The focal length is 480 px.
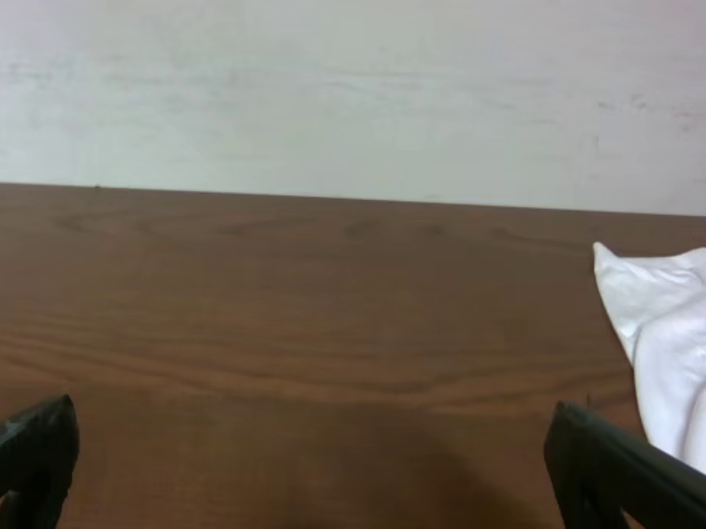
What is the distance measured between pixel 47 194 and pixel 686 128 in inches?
30.27

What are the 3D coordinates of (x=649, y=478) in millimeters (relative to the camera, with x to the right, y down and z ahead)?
(42, 31, 72)

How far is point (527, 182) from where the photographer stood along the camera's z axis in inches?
23.54

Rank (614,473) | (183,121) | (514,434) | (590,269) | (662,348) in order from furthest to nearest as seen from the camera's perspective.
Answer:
(183,121)
(590,269)
(662,348)
(514,434)
(614,473)

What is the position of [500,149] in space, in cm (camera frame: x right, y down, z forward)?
(17.1, -13.5, 57.4)

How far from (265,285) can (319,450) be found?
185 mm

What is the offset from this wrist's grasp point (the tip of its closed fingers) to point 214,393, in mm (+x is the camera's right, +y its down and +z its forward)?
(-87, 54, 225)

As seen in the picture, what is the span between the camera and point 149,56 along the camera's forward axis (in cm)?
51.7

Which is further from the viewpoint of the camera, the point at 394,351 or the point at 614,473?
the point at 394,351

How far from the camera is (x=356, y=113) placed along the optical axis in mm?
548

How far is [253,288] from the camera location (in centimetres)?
43.0

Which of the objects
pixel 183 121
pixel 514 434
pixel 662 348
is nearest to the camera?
pixel 514 434

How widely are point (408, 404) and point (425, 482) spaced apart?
5.8cm

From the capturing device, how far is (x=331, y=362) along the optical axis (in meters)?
0.355

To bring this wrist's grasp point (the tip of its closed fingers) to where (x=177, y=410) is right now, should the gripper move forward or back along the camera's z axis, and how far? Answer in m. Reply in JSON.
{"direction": "forward", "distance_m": 0.209}

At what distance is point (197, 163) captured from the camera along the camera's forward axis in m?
0.582

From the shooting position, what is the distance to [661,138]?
0.571 metres

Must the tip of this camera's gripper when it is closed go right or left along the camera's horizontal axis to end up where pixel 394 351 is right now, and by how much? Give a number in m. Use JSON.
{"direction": "right", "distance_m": 0.040}

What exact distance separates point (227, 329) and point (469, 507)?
215 millimetres

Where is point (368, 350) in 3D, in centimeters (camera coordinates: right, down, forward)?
(1.1, 6.6, 37.0)

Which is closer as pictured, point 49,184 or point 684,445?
point 684,445

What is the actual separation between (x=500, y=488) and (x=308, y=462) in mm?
110

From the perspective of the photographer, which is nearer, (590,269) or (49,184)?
(590,269)

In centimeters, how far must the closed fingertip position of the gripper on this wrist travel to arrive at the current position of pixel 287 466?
20.3

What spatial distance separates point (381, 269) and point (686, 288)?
10.87 inches

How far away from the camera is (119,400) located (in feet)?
1.004

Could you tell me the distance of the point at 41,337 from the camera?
351 millimetres
